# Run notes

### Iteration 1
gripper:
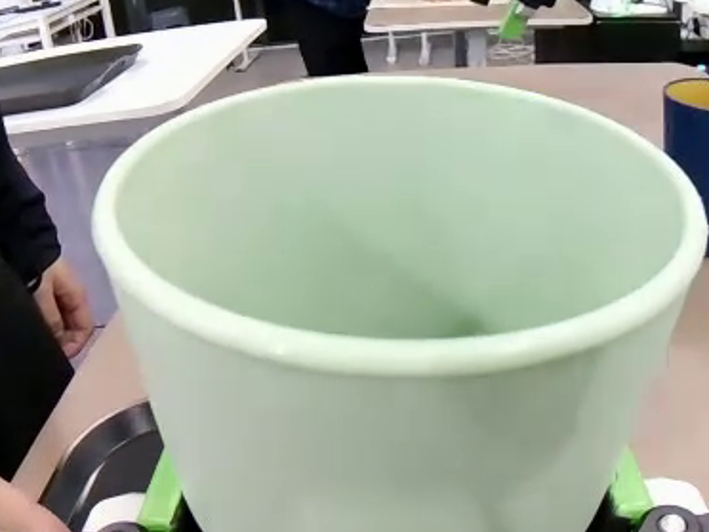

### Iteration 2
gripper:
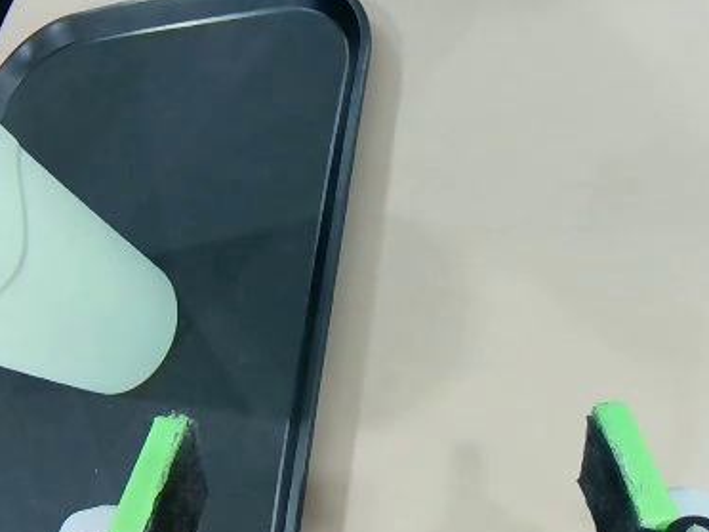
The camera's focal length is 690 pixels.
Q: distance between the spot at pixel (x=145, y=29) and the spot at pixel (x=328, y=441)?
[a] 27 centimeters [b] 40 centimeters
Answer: a
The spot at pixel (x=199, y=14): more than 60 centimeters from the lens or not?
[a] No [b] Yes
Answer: a
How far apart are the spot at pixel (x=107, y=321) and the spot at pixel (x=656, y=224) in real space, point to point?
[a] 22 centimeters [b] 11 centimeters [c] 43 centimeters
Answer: a
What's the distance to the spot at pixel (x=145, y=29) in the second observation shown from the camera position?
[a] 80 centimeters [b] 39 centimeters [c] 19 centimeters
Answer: b
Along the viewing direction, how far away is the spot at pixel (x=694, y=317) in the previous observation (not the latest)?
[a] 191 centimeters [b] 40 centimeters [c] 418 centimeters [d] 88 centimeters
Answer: b
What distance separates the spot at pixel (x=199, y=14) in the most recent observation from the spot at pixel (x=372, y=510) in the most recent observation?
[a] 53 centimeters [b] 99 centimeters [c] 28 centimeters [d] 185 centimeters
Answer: c
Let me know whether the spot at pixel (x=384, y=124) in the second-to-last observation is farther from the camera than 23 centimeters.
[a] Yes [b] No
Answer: b
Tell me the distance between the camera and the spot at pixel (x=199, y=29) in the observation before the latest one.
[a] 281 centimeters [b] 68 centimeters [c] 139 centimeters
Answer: c
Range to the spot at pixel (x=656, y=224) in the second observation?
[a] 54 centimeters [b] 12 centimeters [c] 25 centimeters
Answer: c
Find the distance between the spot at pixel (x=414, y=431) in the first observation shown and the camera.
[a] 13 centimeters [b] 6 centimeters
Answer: b
